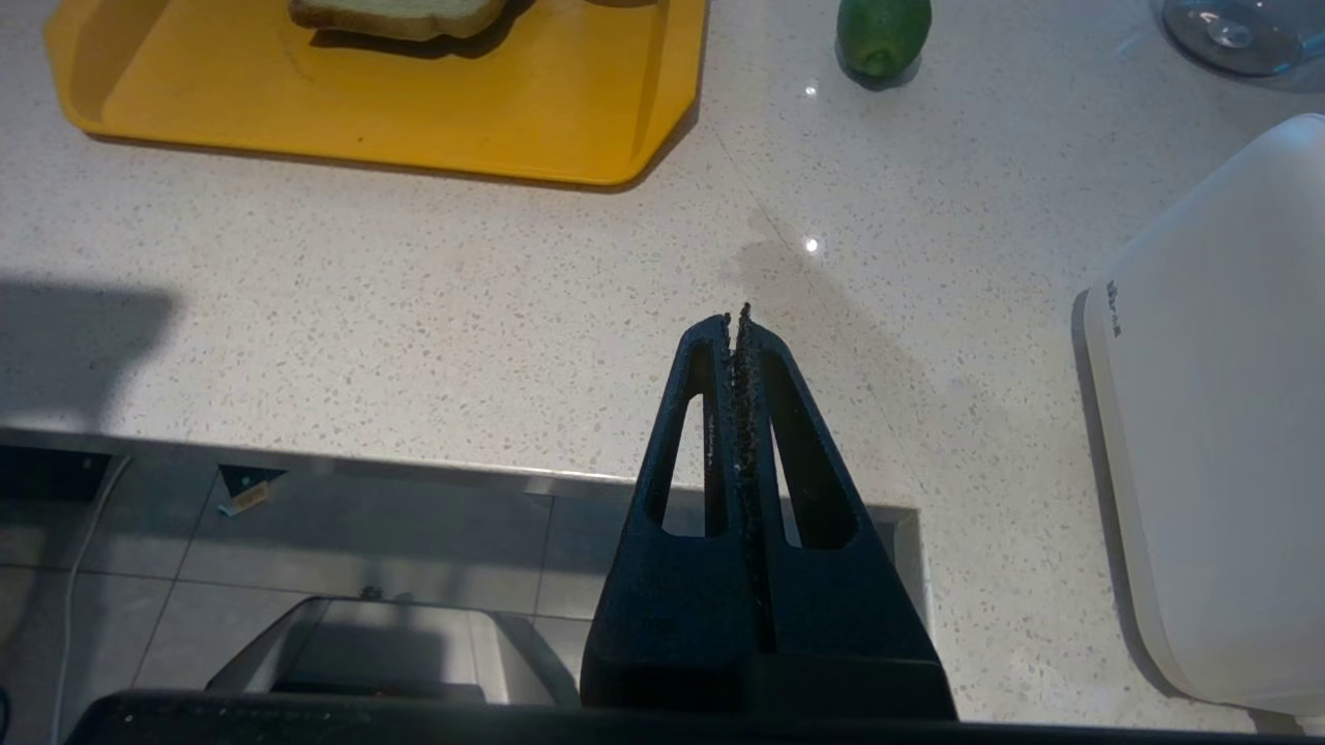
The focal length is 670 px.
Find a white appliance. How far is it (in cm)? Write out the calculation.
Location: (1207, 301)
Opposite edges: (1204, 181), (1204, 698)
Size in the image = 698 - 181 = 517 px
True size ≈ 23.3 cm
Distance from the camera = focal length × true size / size in the image = 670 × 23.3 / 517 = 30.2 cm
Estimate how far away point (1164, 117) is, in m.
0.47
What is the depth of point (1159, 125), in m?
0.47
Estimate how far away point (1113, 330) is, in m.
0.34
